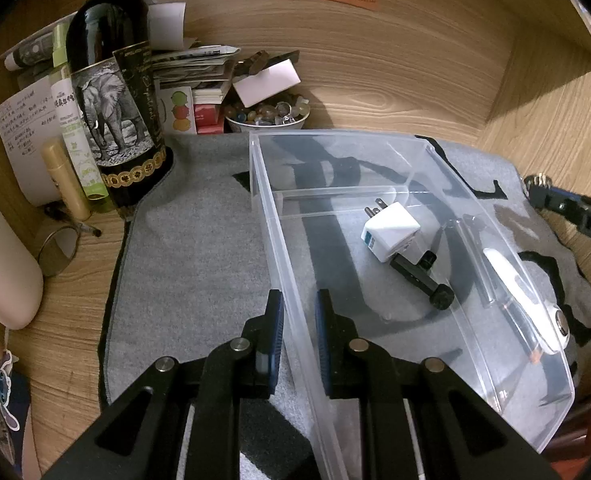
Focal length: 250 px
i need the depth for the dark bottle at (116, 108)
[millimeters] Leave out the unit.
123
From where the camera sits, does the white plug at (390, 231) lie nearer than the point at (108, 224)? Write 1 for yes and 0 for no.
1
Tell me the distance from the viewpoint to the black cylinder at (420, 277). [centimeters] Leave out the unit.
17.2
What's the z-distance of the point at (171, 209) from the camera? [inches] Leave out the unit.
8.0
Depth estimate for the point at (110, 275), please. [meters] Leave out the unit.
0.172
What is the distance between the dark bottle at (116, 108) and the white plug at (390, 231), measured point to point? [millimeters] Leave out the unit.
223
